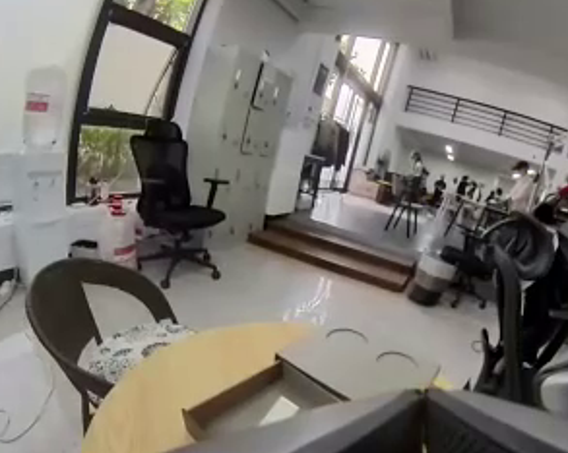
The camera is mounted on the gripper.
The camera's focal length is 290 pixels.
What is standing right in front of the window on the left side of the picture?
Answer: A black office chair
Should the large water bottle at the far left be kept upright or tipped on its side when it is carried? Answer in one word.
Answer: Upright
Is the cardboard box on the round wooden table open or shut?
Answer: The cardboard box is open.
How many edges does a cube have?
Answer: 12 edges
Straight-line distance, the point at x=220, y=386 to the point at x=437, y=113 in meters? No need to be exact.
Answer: 4.8 m
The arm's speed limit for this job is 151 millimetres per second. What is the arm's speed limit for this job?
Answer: 151 millimetres per second
